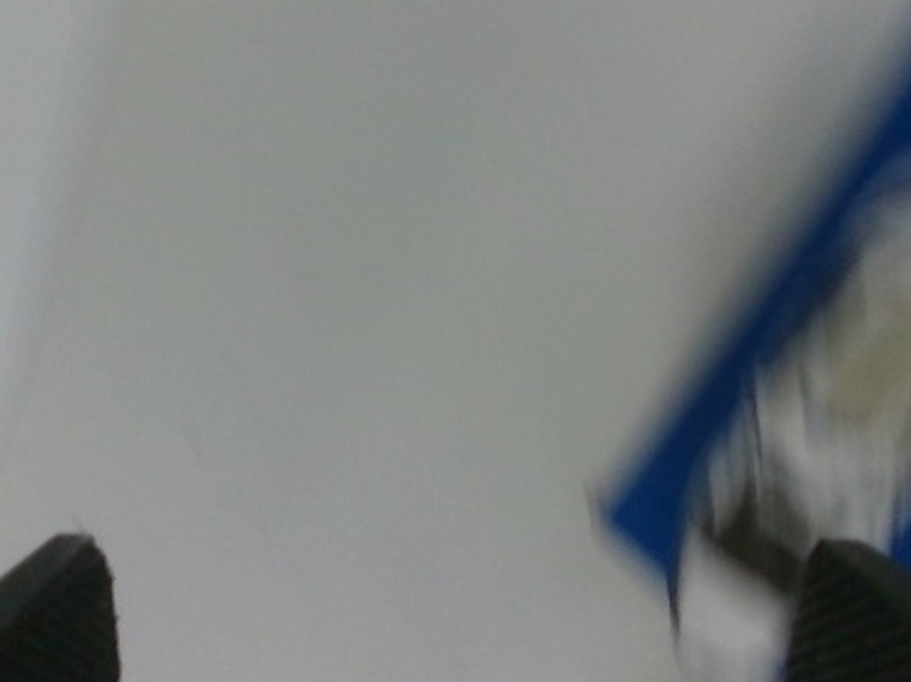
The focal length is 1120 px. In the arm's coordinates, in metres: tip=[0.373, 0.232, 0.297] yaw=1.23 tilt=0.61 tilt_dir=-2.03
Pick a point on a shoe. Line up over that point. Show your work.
Shoe: pixel (872, 374)
Spot straight below the gripper: (896, 262)
Error right in the picture ≈ 0.000 m
Error up in the picture ≈ -0.028 m
Picture right, in the arm's axes = (cos(yaw), sin(yaw)) = (cos(1.23), sin(1.23)) = (0.334, 0.942)
Picture up, in the arm's axes = (-sin(yaw), cos(yaw)) = (-0.942, 0.334)
Move = error right * picture right + error up * picture up = 0.000 * (0.334, 0.942) + (-0.028) * (-0.942, 0.334) = (0.026, -0.009) m
Goal = tip + move = (0.373, 0.232) + (0.026, -0.009) = (0.399, 0.223) m
Distance to move = sqrt(0.026^2 + (-0.009)^2) = 0.028 m
Lined up before moving (within 0.02 m)? 0.028 >= 0.02, so no
